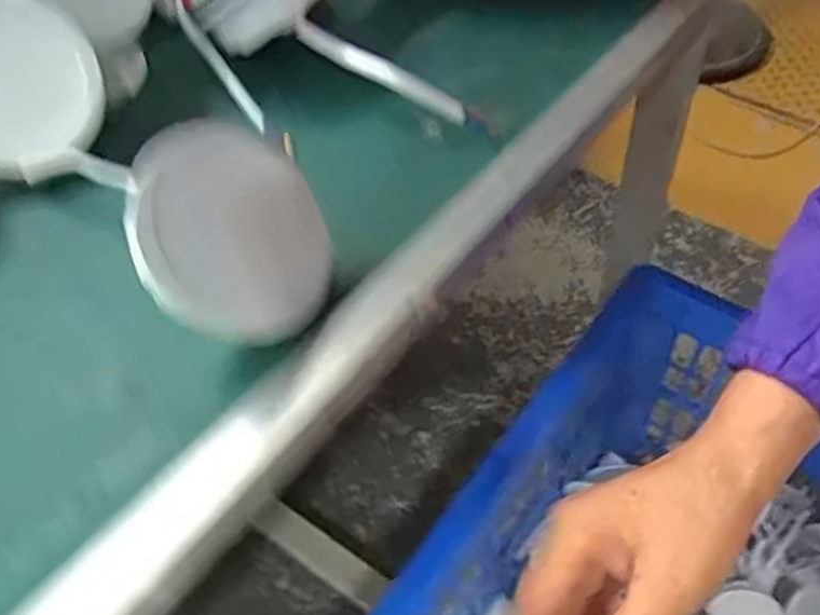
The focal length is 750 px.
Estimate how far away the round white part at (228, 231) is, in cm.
26.3
